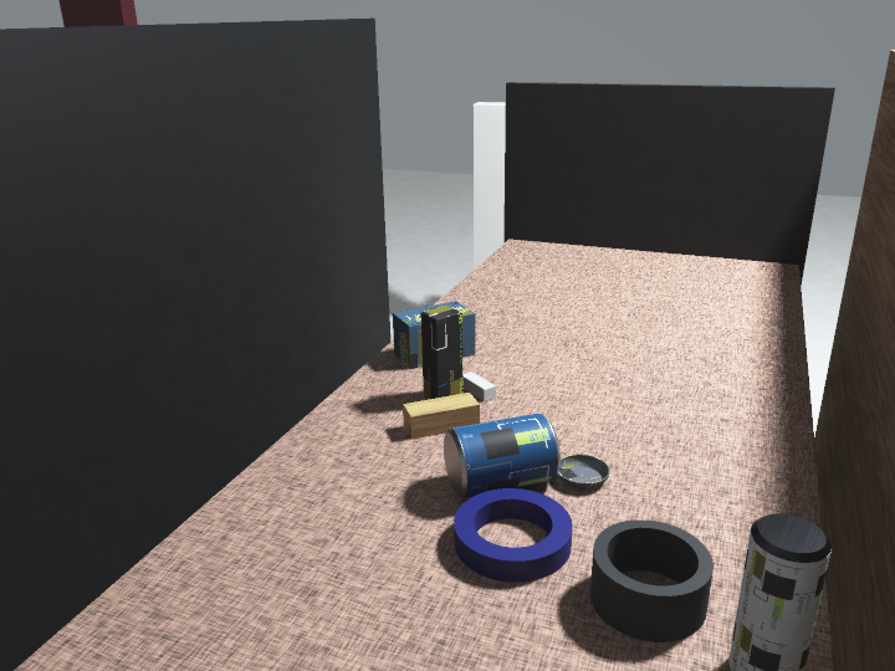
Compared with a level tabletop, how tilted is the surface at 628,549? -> 90 degrees
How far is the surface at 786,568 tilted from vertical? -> 0 degrees
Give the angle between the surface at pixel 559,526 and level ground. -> 0 degrees
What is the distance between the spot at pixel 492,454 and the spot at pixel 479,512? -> 62 mm
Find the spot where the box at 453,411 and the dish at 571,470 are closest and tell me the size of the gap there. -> 132 mm
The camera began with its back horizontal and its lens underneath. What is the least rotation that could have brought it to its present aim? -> 67 degrees
